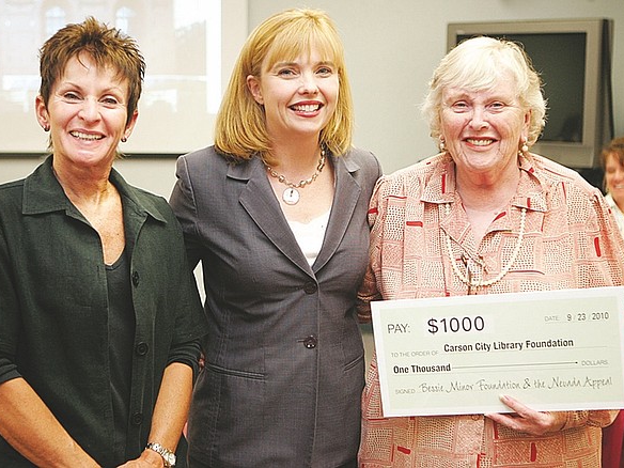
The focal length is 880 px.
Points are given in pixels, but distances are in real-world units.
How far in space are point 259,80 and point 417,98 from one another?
4337 mm

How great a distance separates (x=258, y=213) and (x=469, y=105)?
578 millimetres

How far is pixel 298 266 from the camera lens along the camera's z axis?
7.06 feet

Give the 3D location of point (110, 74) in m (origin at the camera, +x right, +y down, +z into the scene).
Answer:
(-0.43, -0.34, 1.87)

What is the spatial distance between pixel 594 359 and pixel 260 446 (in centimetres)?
82

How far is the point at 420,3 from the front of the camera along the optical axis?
6.44 meters

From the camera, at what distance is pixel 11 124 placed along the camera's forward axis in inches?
233

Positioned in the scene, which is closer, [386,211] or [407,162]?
[386,211]

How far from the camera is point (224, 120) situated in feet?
7.71

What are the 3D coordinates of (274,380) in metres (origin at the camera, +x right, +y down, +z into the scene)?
(-0.09, 0.36, 2.16)

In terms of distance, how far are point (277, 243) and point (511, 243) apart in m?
0.56

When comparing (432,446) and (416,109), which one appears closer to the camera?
(432,446)

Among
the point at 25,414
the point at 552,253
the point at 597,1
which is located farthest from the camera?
the point at 597,1

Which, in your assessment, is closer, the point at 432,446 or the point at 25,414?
the point at 25,414

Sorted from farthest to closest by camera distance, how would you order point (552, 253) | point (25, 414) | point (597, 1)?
point (597, 1)
point (552, 253)
point (25, 414)

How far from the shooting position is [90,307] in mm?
1790

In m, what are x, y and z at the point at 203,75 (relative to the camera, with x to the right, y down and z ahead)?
(-0.75, -1.10, 6.06)

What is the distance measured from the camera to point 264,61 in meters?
2.26

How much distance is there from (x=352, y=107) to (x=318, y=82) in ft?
0.96

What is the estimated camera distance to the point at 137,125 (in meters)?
6.00

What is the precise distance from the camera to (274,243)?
7.11ft

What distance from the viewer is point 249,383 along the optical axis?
217cm

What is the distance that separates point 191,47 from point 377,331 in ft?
14.3
